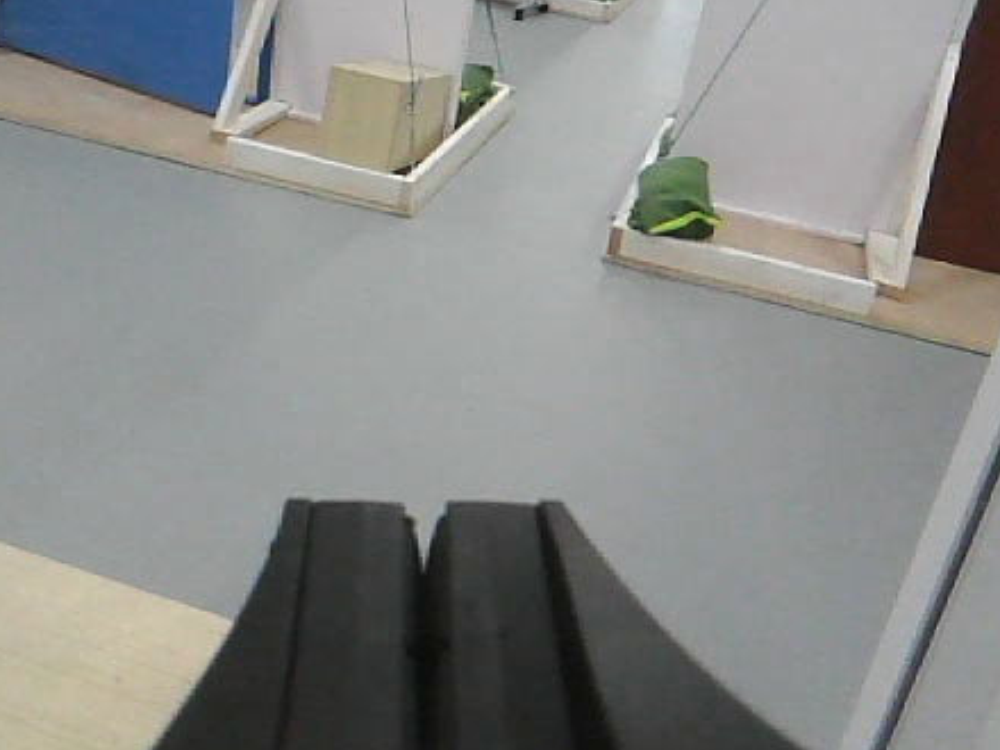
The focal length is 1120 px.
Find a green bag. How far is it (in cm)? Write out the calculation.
Pixel: (676, 205)
Opposite edges: (637, 198), (710, 198)
Span in the image = 710 - 637 = 73 px
True span ≈ 18.4 cm
Distance from the camera = focal length × true span / span in the image = 1120 × 18.4 / 73 = 282.3 cm
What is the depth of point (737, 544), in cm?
180.1
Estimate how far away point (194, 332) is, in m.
2.19
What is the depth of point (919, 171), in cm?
289.0
